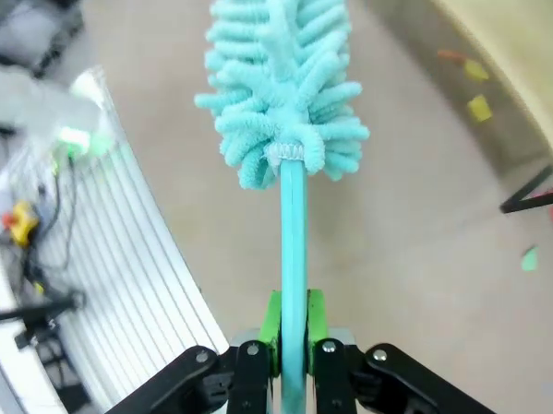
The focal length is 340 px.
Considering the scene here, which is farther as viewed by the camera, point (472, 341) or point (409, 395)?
point (472, 341)

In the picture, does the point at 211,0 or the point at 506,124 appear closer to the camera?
the point at 506,124

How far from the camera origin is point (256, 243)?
1.416ft

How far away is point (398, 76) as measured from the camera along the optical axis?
389mm

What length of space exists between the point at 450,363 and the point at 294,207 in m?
0.35

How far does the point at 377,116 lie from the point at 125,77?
436 mm

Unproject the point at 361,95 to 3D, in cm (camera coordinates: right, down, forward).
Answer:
(10.8, -14.1, 40.3)

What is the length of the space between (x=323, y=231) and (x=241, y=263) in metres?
0.12

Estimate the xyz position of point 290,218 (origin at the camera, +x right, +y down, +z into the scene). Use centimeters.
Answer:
(0.5, 0.4, 12.4)

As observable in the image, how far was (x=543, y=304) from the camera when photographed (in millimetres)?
305

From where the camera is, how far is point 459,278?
1.142 feet

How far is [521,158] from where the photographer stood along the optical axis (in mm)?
331

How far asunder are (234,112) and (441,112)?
0.33 meters

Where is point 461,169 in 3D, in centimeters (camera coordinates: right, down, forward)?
(21.8, -4.5, 35.7)

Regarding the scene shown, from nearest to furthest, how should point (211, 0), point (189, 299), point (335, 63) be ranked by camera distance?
1. point (335, 63)
2. point (211, 0)
3. point (189, 299)

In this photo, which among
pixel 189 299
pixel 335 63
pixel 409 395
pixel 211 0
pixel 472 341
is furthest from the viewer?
pixel 189 299

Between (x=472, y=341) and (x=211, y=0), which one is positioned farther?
(x=211, y=0)

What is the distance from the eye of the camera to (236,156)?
0.13 metres

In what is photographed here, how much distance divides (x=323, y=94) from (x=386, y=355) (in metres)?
0.10

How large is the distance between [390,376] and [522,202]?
34.6cm

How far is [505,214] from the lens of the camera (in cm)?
33.4

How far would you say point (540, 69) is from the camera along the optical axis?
19.5 centimetres

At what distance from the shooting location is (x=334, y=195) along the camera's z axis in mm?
405
